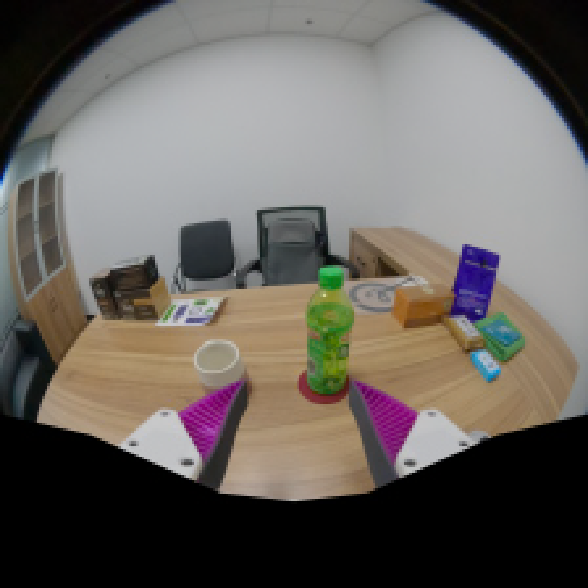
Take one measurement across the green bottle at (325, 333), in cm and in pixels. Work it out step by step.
Real span ≈ 5.6 cm
Edges: (309, 332), (351, 335)
Apparent span = √((351 − 309)² + (335 − 332)²) = 42 px
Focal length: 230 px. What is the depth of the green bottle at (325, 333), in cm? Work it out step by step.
Depth = focal length × real span ÷ apparent span = 230 × 5.6 ÷ 42 = 30.7 cm
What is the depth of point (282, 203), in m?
1.548
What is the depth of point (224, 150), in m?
1.322
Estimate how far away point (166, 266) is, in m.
1.633
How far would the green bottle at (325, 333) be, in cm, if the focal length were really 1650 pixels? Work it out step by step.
Depth = focal length × real span ÷ apparent span = 1650 × 5.6 ÷ 42 = 220.0 cm
